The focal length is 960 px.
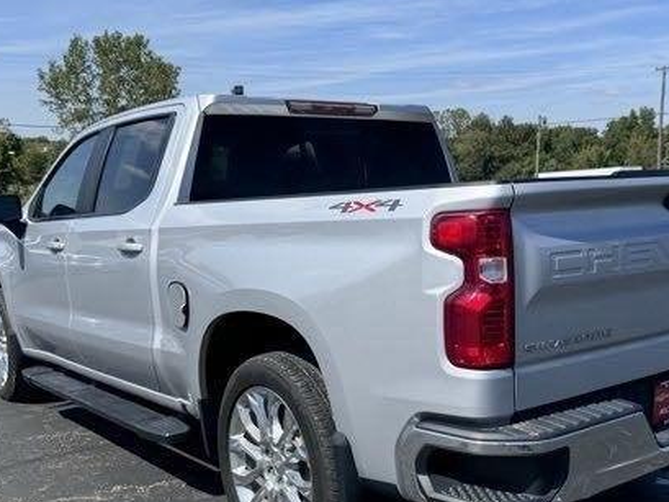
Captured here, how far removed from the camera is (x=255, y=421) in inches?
158

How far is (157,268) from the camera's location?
15.0 feet

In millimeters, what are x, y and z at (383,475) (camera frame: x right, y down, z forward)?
(169, 774, 3306)

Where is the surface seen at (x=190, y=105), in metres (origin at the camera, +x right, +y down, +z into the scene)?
(-0.71, -0.72, 4.86)

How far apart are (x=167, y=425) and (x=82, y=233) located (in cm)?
135

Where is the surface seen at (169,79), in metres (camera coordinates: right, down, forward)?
(-8.55, -8.91, 50.98)

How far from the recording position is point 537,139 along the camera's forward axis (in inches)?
2982

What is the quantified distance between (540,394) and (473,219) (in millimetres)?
632

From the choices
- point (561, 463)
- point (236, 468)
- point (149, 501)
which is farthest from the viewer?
point (149, 501)

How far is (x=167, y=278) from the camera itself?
14.8ft

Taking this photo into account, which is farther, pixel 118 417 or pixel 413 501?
pixel 118 417

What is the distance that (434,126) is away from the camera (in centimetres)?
559

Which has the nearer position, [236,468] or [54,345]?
[236,468]

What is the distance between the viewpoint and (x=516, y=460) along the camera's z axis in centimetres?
300

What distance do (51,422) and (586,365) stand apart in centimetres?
436

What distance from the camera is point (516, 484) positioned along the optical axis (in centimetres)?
304

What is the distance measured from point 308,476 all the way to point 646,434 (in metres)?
1.31

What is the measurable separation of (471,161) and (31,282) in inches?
313

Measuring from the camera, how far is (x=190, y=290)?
4316 millimetres

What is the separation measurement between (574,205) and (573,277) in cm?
24

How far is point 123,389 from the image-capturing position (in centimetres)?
523

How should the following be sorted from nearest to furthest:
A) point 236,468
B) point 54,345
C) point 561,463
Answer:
point 561,463
point 236,468
point 54,345
